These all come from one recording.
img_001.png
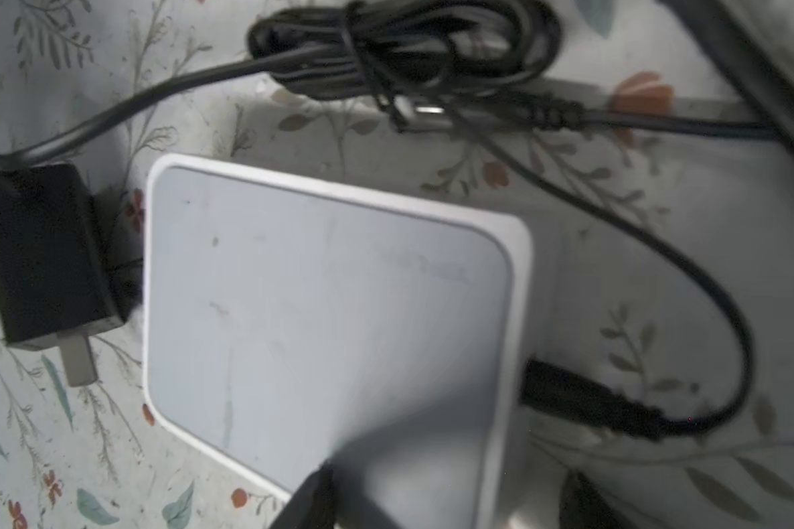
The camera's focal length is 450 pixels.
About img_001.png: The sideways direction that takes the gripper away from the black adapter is right.
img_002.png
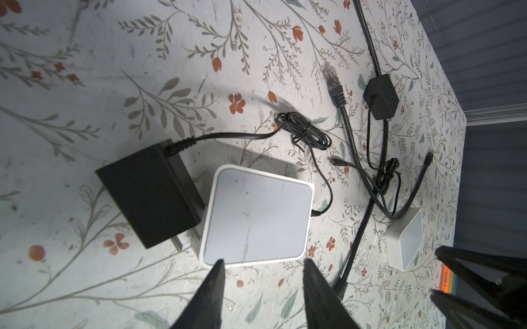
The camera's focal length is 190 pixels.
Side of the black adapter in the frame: right.
